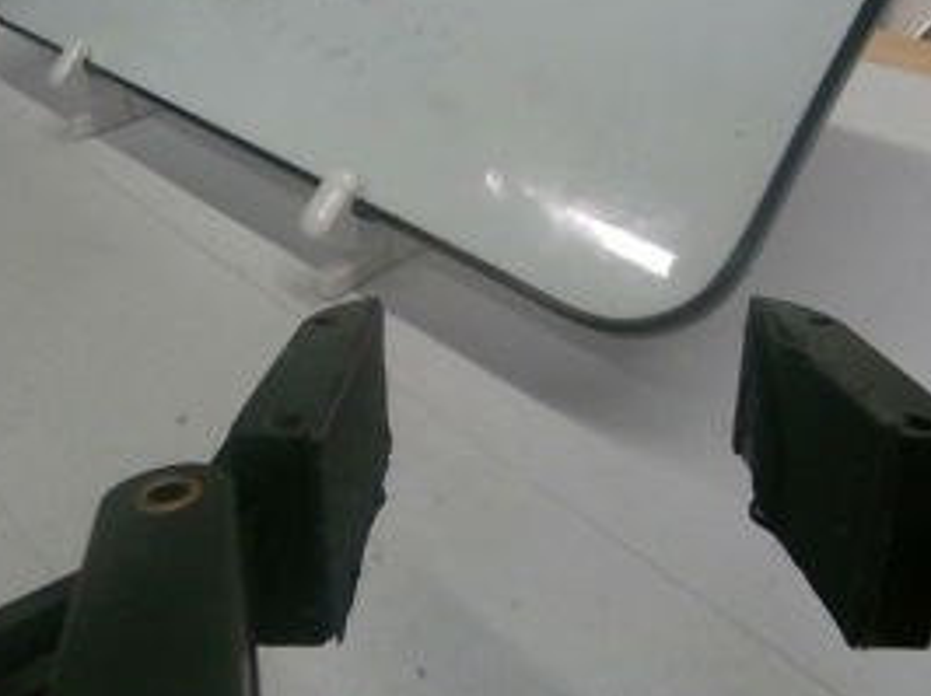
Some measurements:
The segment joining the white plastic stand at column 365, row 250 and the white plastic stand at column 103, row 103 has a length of 16.9cm.
